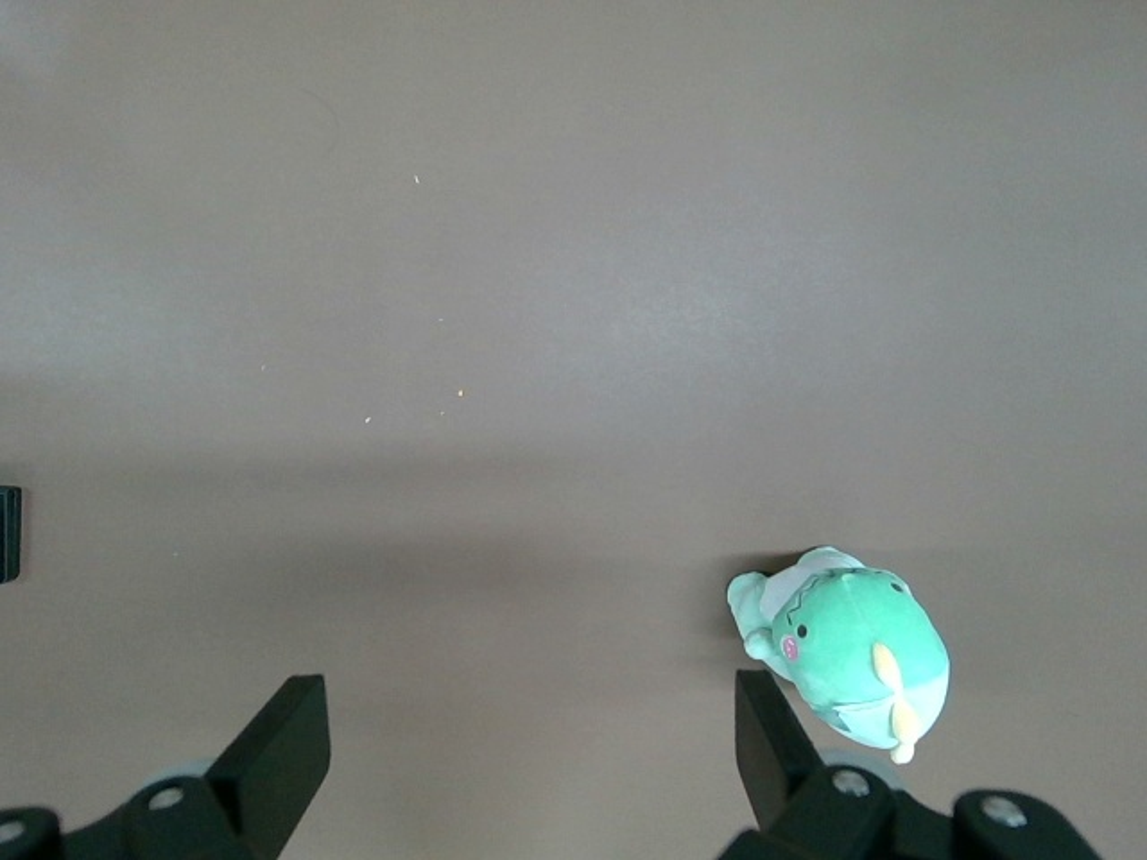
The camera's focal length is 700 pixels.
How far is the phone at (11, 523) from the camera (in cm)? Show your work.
Physical size ~ 8.4 cm
Edge pixels: (11, 486), (11, 581)
Apparent size = 581 - 486 = 95 px
Depth = focal length * physical size / apparent size = 700 * 8.4 / 95 = 61.9 cm
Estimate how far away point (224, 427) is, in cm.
58.8
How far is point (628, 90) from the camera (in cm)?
56.1
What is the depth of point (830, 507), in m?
0.592
